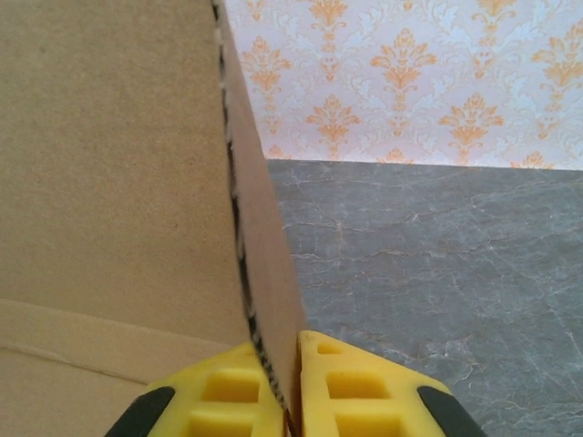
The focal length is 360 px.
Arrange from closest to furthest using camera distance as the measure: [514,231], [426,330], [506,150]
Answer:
[426,330]
[514,231]
[506,150]

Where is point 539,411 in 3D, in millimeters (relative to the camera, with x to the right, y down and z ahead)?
(129, 103, 186)

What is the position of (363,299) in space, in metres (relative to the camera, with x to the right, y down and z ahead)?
(0.049, 0.059, 0.253)

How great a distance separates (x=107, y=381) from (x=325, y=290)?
0.15 metres

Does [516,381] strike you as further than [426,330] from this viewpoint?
No

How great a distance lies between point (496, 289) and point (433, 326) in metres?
0.06

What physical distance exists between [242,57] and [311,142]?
11.9 centimetres

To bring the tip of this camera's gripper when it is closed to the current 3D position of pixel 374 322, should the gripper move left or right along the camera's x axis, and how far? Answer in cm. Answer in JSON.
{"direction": "right", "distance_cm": 5.3}

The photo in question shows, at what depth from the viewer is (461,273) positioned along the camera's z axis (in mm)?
261

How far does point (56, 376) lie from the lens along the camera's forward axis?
0.696 feet

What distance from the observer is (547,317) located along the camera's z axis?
22.7 cm

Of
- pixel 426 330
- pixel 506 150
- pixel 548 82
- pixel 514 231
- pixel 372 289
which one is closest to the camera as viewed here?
pixel 426 330

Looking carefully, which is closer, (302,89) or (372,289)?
(372,289)

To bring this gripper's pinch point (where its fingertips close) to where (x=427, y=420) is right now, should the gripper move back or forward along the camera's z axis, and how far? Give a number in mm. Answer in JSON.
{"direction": "back", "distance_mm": 38}

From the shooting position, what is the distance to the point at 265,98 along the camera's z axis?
15.79 inches

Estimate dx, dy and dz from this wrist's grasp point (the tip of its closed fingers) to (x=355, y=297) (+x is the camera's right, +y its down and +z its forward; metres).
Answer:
(0.043, 0.023, 0.162)

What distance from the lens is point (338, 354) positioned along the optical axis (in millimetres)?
77

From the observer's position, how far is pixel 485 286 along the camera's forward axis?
9.83 inches

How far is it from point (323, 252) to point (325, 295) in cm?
4.4

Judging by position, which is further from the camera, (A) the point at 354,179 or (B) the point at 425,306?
(A) the point at 354,179

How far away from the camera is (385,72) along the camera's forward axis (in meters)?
0.35

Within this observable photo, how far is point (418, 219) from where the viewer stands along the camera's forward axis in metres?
0.31

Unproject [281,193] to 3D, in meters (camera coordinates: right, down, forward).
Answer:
(-0.014, -0.022, 0.362)

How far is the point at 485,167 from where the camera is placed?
0.36 meters

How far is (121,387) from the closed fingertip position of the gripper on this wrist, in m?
0.16

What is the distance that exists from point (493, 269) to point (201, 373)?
252 millimetres

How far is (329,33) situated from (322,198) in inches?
6.31
